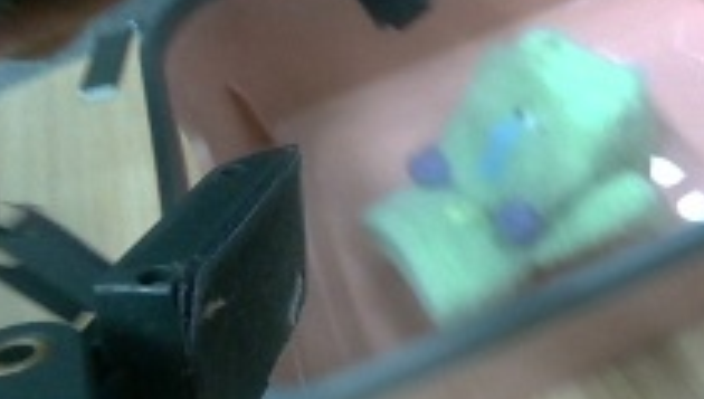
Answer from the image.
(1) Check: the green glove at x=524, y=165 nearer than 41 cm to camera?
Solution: yes
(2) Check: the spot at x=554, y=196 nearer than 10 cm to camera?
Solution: no
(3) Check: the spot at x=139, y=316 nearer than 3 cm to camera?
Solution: no
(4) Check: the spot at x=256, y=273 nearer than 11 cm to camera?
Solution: yes
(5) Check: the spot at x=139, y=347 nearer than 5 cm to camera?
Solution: no
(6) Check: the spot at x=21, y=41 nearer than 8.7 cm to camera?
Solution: no
